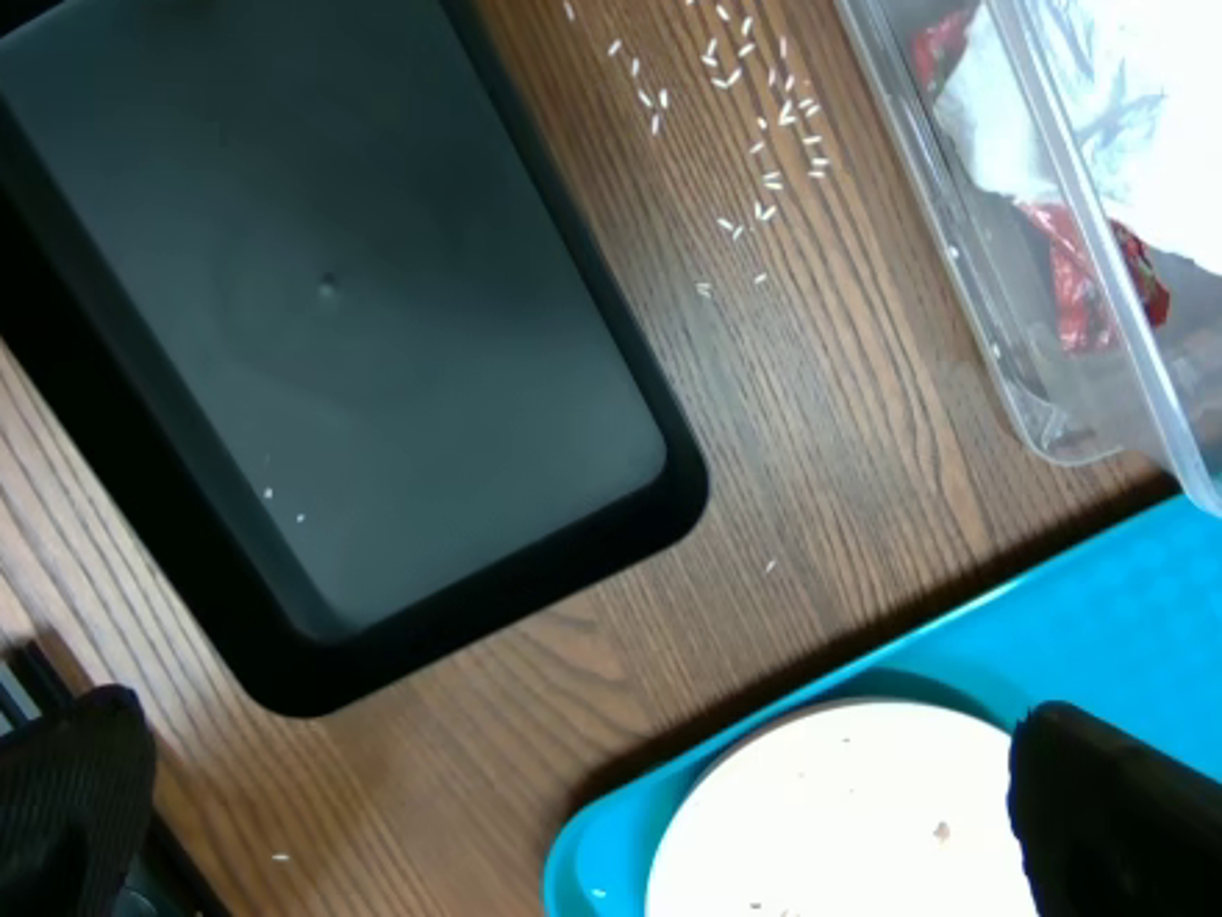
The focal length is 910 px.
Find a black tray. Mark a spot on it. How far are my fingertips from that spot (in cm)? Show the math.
Where the fingertips would meet: pixel (579, 739), depth ≈ 9.5 cm
Black tray: pixel (356, 393), depth ≈ 33.9 cm
Forward = object depth - fingertip depth = 33.9 - 9.5 = 24.4 cm
Right of the fingertips ≈ -8.6 cm
Down from the fingertips ≈ -4.4 cm
Distance = √(forward² + right² + down²) = √(24.4² + (-8.6)² + (-4.4)²) = 26.2 cm
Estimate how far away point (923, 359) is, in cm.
34.8
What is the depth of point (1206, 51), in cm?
27.2
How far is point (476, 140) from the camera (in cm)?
32.0
